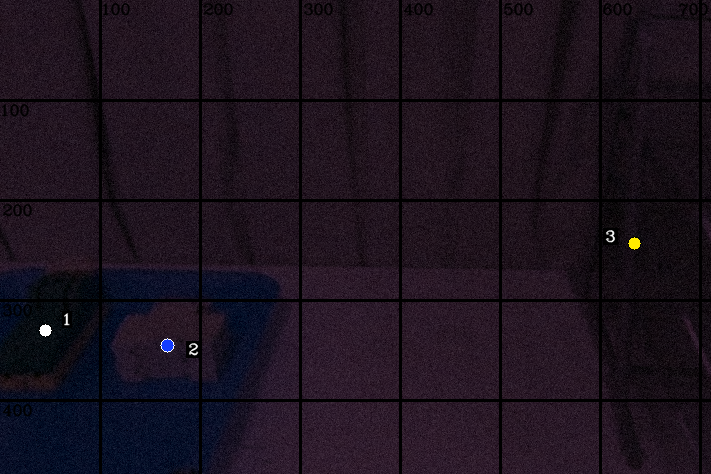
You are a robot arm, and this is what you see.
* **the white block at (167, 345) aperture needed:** 8.5 centimetres
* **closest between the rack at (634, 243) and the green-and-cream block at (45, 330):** The rack
